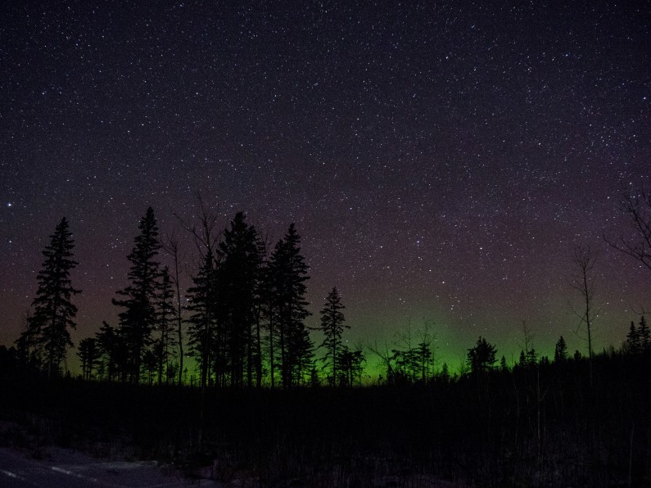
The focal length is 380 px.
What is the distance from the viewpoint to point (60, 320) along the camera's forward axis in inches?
1426

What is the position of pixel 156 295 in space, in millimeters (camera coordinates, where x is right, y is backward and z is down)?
(-15930, -35204, 5076)

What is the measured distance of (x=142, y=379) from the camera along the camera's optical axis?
5794 centimetres

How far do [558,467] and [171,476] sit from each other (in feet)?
29.3

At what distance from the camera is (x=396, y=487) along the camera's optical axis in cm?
830

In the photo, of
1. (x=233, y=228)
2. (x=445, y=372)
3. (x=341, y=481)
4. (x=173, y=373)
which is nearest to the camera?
(x=341, y=481)

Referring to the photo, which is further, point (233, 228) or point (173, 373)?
point (173, 373)

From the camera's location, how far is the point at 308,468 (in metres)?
9.41

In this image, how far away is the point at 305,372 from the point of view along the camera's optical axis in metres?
39.7

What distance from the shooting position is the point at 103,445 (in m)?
11.5

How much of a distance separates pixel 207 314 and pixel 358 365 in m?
27.9

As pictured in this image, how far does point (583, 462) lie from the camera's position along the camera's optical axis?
9.05 m

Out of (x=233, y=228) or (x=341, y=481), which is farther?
(x=233, y=228)

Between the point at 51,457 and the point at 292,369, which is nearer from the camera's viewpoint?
the point at 51,457

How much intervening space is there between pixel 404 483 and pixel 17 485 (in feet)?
24.9

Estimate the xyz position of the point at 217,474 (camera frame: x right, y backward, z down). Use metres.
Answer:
(-2.56, -8.91, 5.47)

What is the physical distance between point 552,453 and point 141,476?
10.1 m

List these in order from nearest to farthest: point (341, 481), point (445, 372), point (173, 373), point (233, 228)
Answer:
point (341, 481) < point (445, 372) < point (233, 228) < point (173, 373)

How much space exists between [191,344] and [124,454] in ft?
105

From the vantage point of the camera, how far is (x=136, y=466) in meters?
9.61

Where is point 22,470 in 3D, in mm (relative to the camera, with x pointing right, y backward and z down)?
(-6643, -8133, 4996)

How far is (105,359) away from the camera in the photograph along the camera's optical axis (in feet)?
218

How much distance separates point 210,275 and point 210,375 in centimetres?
2270
